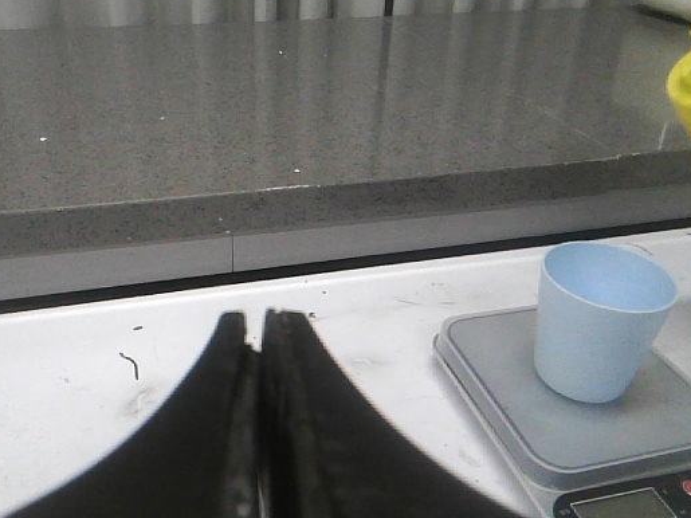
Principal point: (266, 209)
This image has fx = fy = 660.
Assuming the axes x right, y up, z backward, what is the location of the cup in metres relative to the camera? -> (0.187, -0.082, -0.397)
